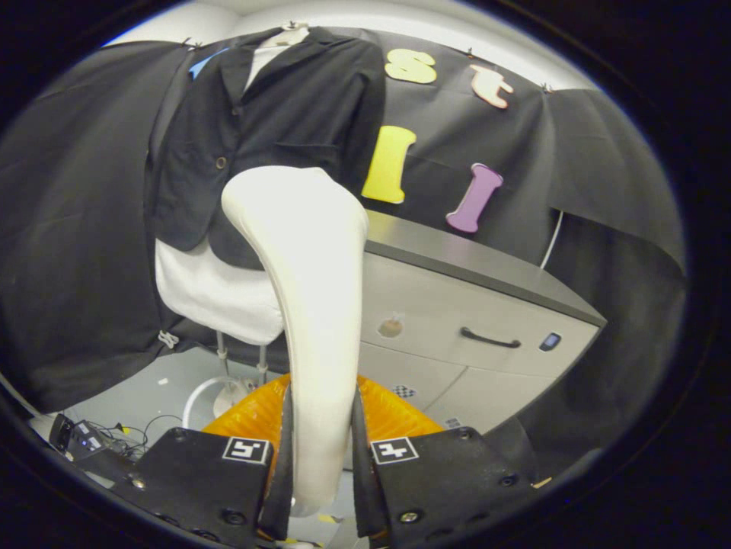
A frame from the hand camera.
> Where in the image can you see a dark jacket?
column 266, row 130
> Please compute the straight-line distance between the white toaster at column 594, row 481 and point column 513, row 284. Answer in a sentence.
I don't see the white toaster anywhere in the frame.
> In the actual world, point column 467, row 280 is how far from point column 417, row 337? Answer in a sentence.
I get 11.7 cm.
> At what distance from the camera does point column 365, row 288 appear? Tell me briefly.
Roughly 31.7 cm from the viewpoint.
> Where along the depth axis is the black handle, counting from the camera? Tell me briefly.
Somewhere near 34.2 cm.
